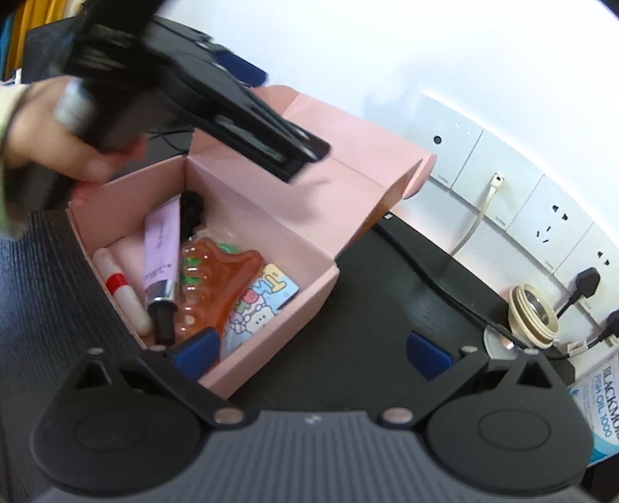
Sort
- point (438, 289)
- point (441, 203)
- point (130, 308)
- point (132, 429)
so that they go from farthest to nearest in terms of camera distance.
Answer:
point (441, 203) > point (438, 289) > point (130, 308) > point (132, 429)

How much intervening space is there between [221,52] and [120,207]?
0.495ft

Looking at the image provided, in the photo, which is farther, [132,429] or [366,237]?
[366,237]

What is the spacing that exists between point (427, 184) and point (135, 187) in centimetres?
35.6

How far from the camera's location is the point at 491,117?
27.2 cm

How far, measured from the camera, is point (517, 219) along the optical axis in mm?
298

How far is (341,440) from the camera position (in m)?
0.05

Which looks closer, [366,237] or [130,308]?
[130,308]

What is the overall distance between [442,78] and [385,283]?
278 mm

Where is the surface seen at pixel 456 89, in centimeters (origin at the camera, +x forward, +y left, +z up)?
(28.3, -18.6, 22.2)

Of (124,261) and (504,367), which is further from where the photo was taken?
(124,261)

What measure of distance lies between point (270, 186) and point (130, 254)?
5.31 inches

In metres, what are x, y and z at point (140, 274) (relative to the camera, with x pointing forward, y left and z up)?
(0.204, 0.139, -0.008)

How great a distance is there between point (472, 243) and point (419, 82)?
0.772 feet

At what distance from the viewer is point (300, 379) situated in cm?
18.3

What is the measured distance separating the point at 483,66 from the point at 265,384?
41.1 cm

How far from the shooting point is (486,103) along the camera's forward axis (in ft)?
0.88

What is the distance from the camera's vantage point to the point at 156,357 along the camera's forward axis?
3.14 inches

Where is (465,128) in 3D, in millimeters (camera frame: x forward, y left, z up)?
(297, -197, 172)

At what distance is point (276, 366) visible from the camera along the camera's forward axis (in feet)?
0.61

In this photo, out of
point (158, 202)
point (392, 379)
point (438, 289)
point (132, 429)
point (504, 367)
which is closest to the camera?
point (132, 429)

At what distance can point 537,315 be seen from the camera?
268 mm

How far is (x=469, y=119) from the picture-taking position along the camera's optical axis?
0.946ft
